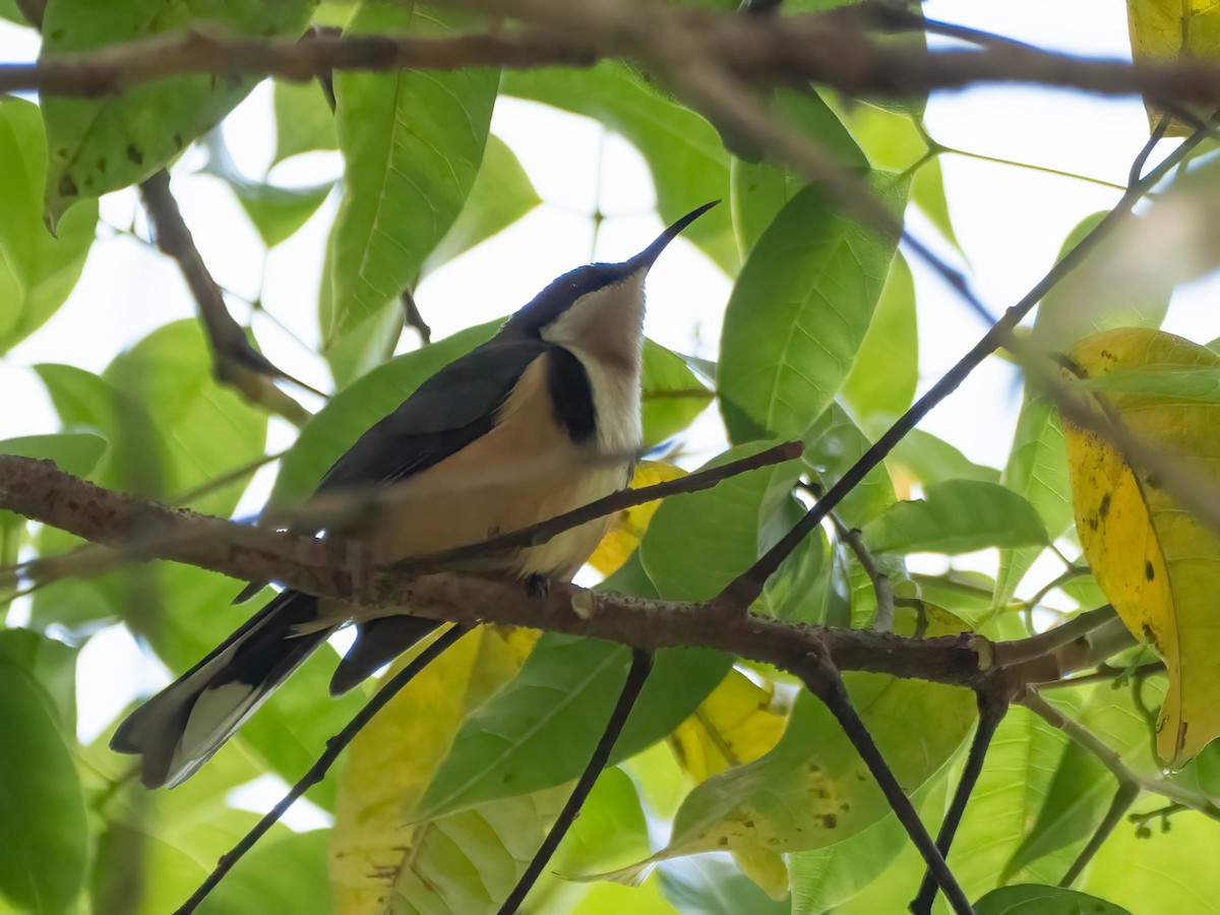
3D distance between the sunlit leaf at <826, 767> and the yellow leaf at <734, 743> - 40 mm
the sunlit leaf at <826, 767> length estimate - 67 mm
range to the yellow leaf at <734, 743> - 355 mm
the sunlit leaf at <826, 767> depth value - 317 mm
